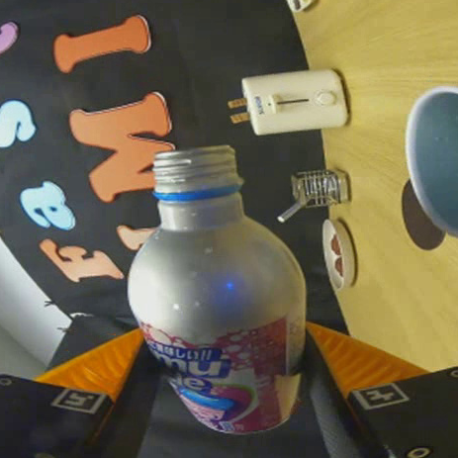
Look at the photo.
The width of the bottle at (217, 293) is 6.1cm.
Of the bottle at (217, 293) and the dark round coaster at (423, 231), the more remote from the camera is the dark round coaster.
